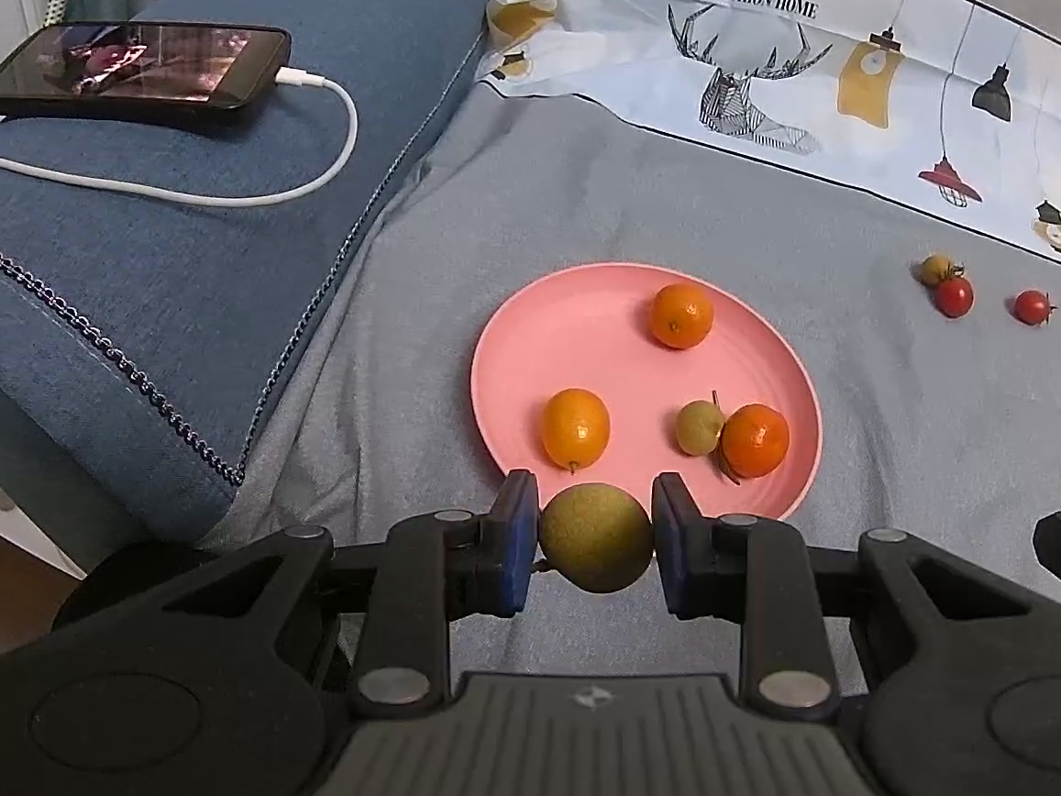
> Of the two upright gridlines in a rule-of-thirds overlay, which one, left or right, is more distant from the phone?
right
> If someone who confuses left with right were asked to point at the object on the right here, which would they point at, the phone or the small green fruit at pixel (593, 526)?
the phone
